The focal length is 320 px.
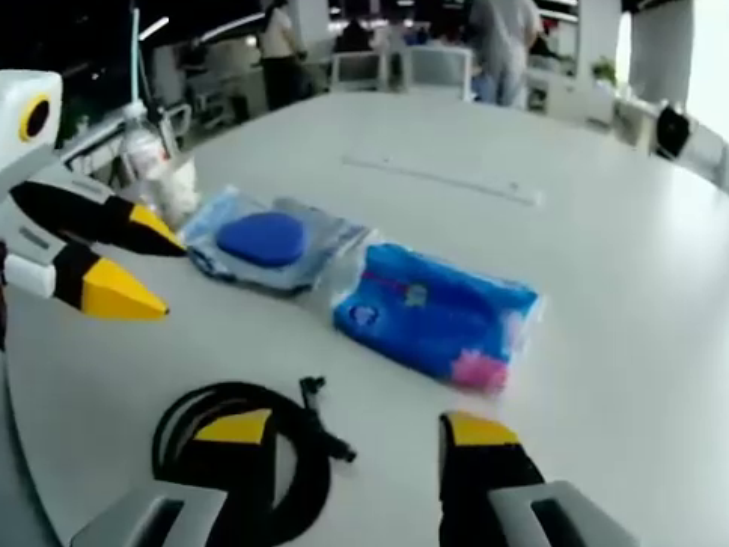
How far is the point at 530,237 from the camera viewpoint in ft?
1.008

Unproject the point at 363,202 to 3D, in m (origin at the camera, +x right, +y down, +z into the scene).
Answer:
(-0.001, -0.084, 0.375)

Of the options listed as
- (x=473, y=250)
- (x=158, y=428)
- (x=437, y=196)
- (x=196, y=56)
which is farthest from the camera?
(x=196, y=56)

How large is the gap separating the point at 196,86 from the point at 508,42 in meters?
4.174

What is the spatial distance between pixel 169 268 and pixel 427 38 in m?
2.286

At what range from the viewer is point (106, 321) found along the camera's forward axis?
0.813 ft

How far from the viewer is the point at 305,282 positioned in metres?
0.253

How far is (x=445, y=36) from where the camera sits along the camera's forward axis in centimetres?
175.7

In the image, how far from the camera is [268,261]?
28.7cm

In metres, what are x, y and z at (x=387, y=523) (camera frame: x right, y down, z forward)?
(0.014, 0.132, 0.131)

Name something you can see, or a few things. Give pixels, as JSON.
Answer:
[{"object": "cable", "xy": [312, 485]}]

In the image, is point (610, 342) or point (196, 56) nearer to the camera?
point (610, 342)

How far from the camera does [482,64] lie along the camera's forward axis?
1.961 m

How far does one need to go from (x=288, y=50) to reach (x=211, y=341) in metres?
3.595

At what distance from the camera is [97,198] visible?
0.150m

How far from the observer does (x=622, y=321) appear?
0.213 meters

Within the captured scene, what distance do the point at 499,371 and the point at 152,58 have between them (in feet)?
19.315

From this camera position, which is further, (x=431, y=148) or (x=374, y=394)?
(x=431, y=148)
